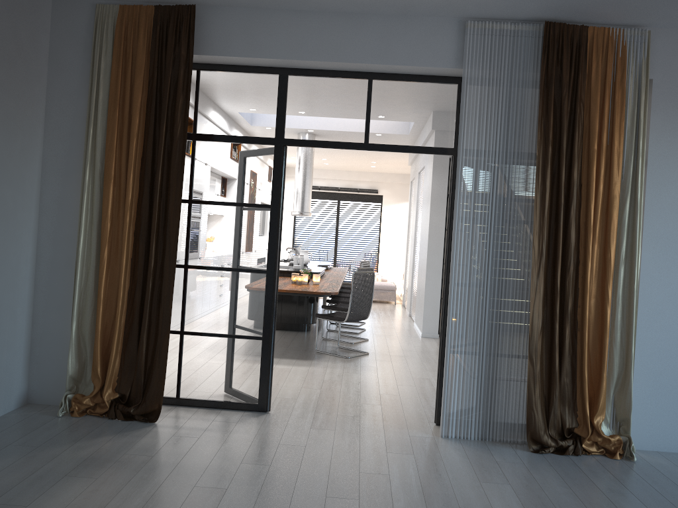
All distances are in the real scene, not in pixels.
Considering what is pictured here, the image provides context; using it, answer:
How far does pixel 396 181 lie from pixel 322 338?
9673 millimetres

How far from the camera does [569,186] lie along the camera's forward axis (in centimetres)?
420

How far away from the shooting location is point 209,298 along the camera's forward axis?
4.62m

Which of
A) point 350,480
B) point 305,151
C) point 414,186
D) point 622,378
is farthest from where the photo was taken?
point 414,186

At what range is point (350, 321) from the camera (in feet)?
22.9

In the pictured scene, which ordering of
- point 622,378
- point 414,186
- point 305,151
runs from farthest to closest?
point 414,186 > point 305,151 > point 622,378

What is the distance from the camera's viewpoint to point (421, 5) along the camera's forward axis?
13.6 ft

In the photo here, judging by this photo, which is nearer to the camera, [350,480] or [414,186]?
[350,480]

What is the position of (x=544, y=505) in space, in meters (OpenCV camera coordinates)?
(1.14, 1.48, 3.25)

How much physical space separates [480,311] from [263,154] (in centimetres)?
204

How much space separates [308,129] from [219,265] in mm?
1271

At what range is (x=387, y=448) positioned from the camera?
3.98 meters

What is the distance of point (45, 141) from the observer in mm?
4441

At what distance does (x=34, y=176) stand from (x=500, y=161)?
3438mm

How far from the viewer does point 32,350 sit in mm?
4448

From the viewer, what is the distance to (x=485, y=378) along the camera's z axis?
428 centimetres

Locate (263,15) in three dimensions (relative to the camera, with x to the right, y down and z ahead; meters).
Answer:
(-0.56, -1.66, 4.38)

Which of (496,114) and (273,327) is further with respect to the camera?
(273,327)

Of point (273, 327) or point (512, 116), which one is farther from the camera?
point (273, 327)

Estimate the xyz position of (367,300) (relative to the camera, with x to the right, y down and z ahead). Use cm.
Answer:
(34, 75, 710)

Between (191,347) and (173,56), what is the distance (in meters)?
2.22

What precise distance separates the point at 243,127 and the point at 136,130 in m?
0.80

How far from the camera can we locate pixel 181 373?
463 centimetres
